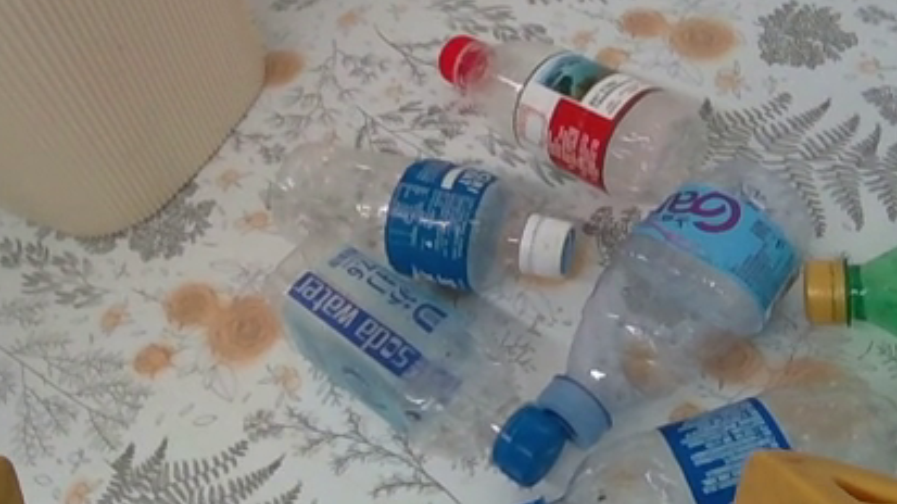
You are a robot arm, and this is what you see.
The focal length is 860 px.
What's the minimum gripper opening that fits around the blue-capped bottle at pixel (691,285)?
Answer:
6.1 centimeters
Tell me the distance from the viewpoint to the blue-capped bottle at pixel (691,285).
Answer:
39.7 centimeters
